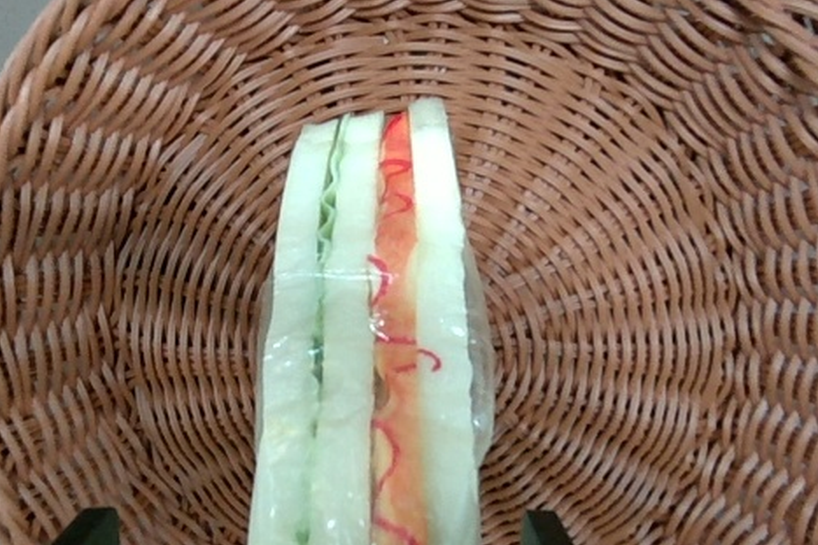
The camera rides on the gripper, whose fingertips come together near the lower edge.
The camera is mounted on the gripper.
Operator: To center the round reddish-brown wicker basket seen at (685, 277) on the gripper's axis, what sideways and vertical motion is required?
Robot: Right by 11.6 cm / up by 5.0 cm.
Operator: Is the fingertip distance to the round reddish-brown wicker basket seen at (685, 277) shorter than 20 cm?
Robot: Yes.
